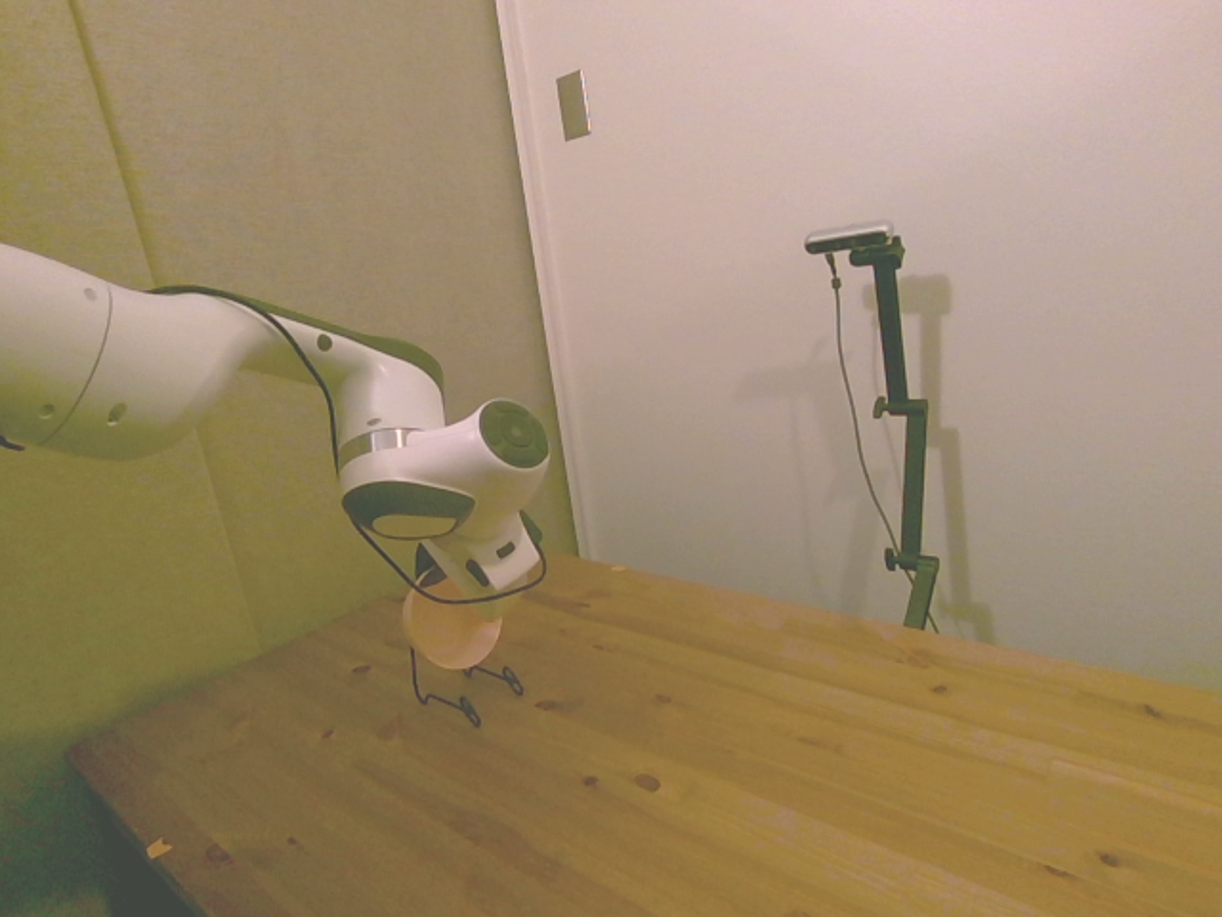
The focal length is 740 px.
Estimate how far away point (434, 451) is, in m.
0.622
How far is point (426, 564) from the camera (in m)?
0.857
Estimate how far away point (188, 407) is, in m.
0.474
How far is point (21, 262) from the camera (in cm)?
41.1
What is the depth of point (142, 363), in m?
0.445
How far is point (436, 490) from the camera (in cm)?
62.6
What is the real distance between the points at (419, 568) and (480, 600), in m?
0.121
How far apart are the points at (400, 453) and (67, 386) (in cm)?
24.0
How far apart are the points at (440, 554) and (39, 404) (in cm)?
43.5
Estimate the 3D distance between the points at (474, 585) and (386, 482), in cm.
21.6
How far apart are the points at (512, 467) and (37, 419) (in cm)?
32.0
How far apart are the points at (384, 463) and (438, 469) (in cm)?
4.3
